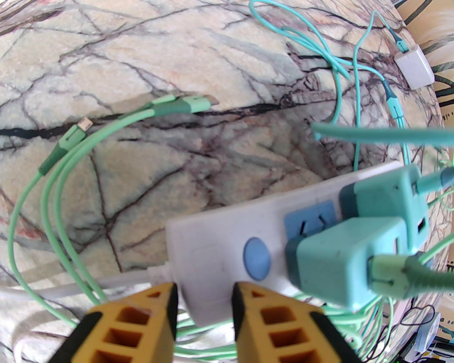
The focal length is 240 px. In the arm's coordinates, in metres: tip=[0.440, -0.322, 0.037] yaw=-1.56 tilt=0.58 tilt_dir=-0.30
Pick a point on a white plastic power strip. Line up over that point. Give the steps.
White plastic power strip: at (205, 242)
Where the gripper would land: (194, 283)
Offset right in the image ~ 0.004 m
Offset up in the image ~ 0.018 m
Image right, in the arm's axes = (cos(yaw), sin(yaw)) = (cos(-1.56), sin(-1.56)) = (0.011, -1.000)
Image up, in the arm's axes = (-sin(yaw), cos(yaw)) = (1.000, 0.011)
Move = offset right * image right + offset up * image up = 0.004 * (0.011, -1.000) + 0.018 * (1.000, 0.011) = (0.018, -0.004) m
Target = tip + move = (0.440, -0.322) + (0.018, -0.004) = (0.458, -0.326) m
Length of the move = sqrt(0.018**2 + (-0.004)**2) = 0.018 m
Already lined up (within 0.02 m)? 0.018 < 0.02, so yes
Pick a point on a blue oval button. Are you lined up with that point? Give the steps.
Blue oval button: at (256, 253)
Where the gripper would land: (194, 283)
Offset right in the image ~ 0.026 m
Offset up in the image ~ 0.012 m
Image right, in the arm's axes = (cos(yaw), sin(yaw)) = (cos(-1.56), sin(-1.56)) = (0.011, -1.000)
Image up, in the arm's axes = (-sin(yaw), cos(yaw)) = (1.000, 0.011)
Move = offset right * image right + offset up * image up = 0.026 * (0.011, -1.000) + 0.012 * (1.000, 0.011) = (0.012, -0.026) m
Target = tip + move = (0.440, -0.322) + (0.012, -0.026) = (0.452, -0.348) m
Length of the move = sqrt(0.012**2 + (-0.026)**2) = 0.029 m
Lined up (within 0.02 m)? 0.029 >= 0.02, so no
